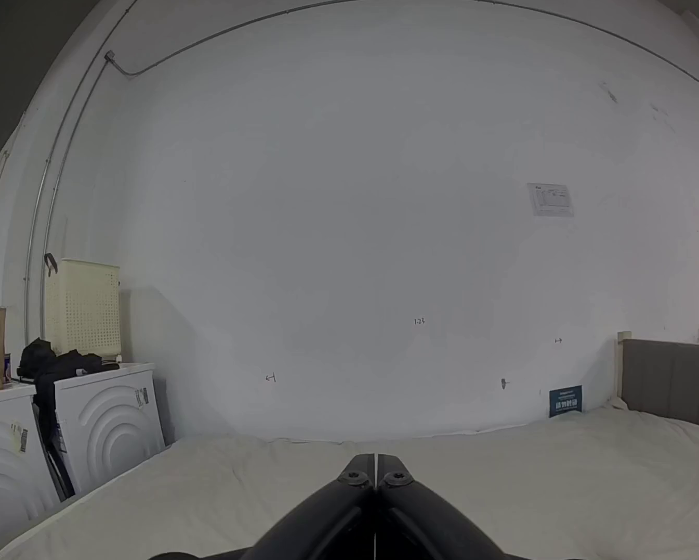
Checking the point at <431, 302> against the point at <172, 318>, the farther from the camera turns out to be the point at <172, 318>.
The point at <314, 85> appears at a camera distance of 139cm.
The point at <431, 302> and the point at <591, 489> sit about 87cm from each other.
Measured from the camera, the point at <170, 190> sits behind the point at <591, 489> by 103cm.
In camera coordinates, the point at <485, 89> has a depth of 125cm.
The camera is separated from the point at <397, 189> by 124cm.
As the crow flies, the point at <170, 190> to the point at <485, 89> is 174cm.
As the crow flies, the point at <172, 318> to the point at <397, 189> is 123cm.
